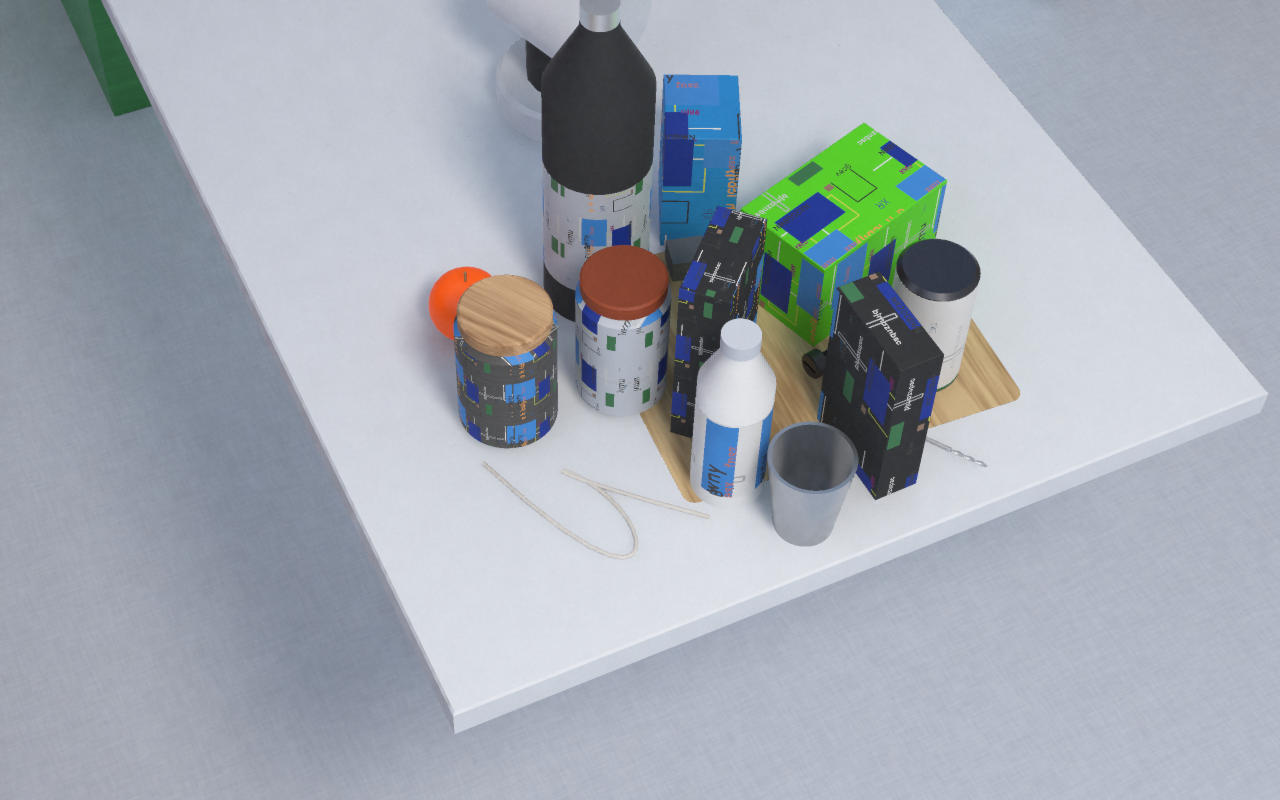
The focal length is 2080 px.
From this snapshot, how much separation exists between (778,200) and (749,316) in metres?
0.123

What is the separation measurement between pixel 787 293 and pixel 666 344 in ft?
0.435

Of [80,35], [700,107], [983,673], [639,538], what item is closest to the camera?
[639,538]

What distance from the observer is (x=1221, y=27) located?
3.073m

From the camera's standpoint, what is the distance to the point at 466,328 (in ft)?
5.116

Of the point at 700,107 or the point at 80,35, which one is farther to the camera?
the point at 80,35

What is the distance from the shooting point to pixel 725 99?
172.3 centimetres

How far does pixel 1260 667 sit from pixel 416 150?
3.854 ft

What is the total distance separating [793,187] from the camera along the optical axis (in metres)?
1.707

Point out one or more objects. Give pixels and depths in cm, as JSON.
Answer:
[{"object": "cup", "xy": [810, 469], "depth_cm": 160.2}]

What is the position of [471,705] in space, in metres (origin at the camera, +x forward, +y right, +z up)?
(1.503, -0.122, -0.221)

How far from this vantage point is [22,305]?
8.754 ft

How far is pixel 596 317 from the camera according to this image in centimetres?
158.7

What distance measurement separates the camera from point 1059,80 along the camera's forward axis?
9.812 feet

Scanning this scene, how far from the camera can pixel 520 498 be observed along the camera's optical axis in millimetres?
1617

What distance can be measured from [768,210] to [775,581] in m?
0.313

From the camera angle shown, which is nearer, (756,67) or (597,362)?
(597,362)

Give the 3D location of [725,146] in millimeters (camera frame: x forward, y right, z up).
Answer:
(1700, 70, 208)
